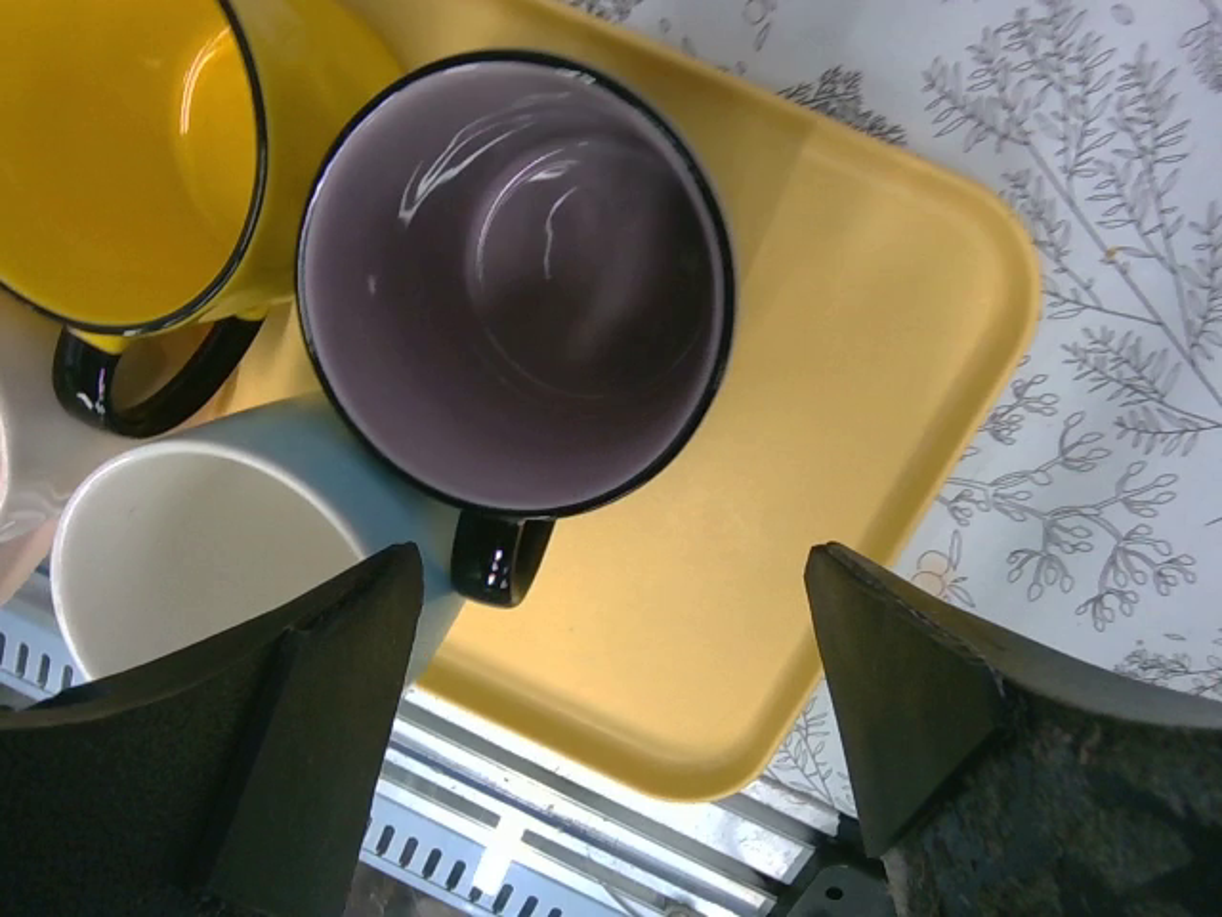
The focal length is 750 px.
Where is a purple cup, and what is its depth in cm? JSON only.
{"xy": [518, 287], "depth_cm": 20.7}
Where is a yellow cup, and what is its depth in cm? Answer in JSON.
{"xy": [115, 155], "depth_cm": 20.6}
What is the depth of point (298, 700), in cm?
9.3
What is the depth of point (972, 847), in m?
0.081
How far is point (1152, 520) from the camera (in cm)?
22.1
